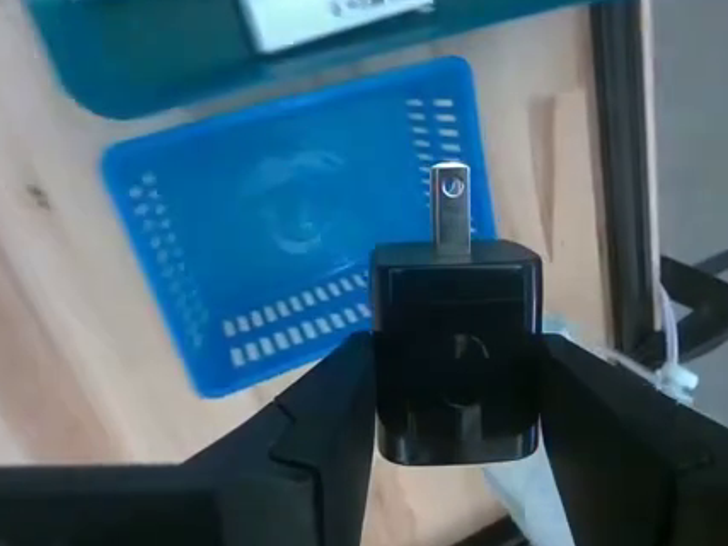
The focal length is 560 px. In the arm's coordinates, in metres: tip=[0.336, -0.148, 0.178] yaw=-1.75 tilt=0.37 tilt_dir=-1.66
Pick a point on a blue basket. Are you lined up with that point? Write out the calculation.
Blue basket: at (290, 220)
Spot straight below the gripper: (458, 354)
Error right in the image ~ 0.000 m
Error up in the image ~ -0.020 m (measured in the arm's xy plane; from this camera angle, the point appears above the landing spot)
Image right, in the arm's axes = (cos(yaw), sin(yaw)) = (cos(-1.75), sin(-1.75)) = (-0.178, -0.984)
Image up, in the arm's axes = (-sin(yaw), cos(yaw)) = (0.984, -0.178)
Move = error right * image right + error up * image up = 0.000 * (-0.178, -0.984) + (-0.020) * (0.984, -0.178) = (-0.020, 0.004) m
New position = tip + move = (0.336, -0.148) + (-0.020, 0.004) = (0.316, -0.144) m
Distance to move = sqrt((-0.020)**2 + 0.004**2) = 0.02040 m
Lined up (within 0.02 m)? 0.02040 >= 0.02, so no
